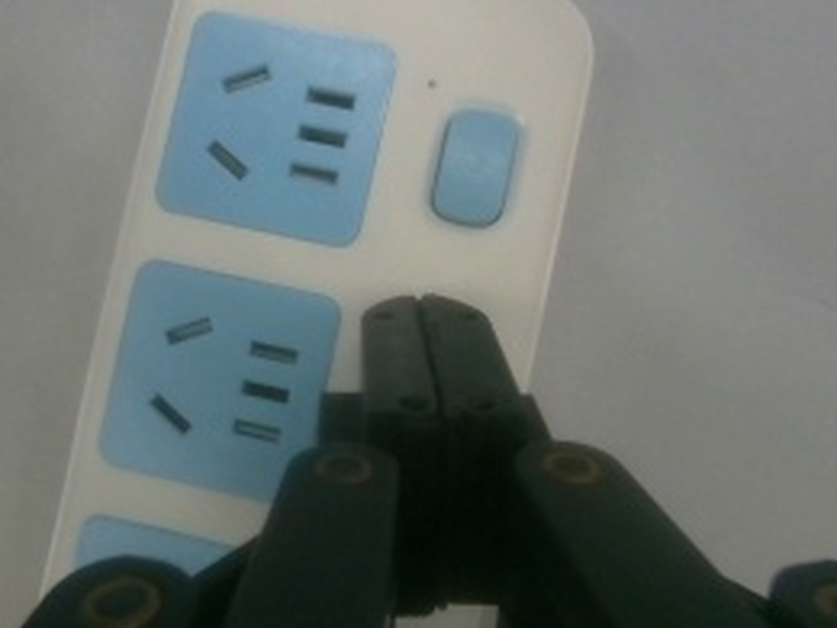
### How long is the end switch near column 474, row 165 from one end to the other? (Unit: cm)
1.7 centimeters

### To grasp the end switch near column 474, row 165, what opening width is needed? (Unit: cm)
1.1 centimeters

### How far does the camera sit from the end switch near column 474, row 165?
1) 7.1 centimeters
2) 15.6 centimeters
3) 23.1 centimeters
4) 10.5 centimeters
4

